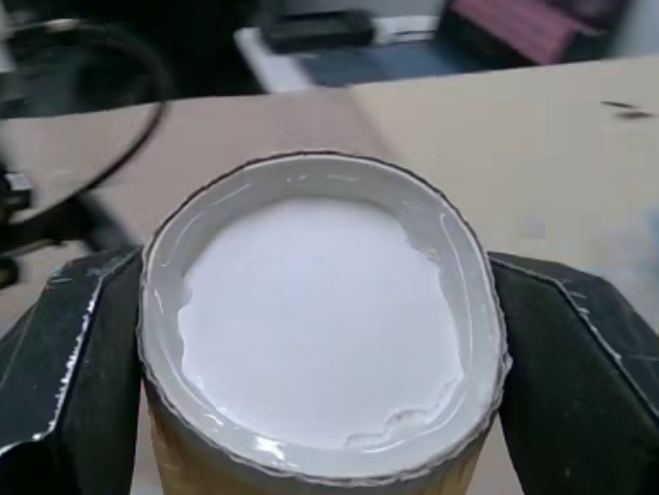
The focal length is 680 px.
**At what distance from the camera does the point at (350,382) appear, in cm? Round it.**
9 cm.

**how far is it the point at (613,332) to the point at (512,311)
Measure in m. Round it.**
Around 0.02 m.

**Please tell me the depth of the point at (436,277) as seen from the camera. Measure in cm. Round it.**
About 10 cm from the camera.

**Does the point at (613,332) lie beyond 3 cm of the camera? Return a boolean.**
true

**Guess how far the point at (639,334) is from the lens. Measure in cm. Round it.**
I'd estimate 7 cm.

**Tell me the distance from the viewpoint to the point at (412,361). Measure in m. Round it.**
0.09 m.

